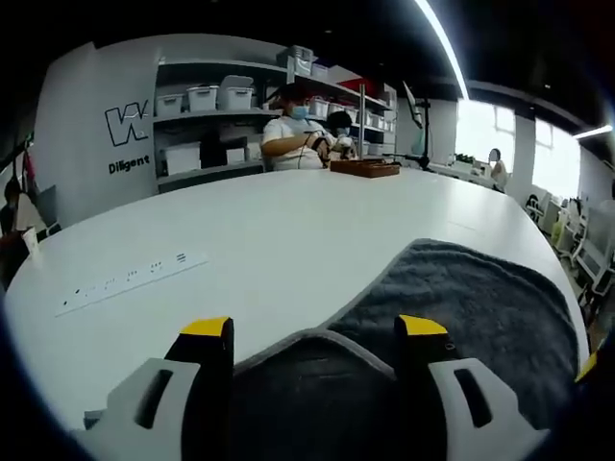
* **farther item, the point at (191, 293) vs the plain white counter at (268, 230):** The plain white counter at (268, 230)
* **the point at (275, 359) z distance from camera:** 117 millimetres
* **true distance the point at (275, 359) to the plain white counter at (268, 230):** 245 millimetres
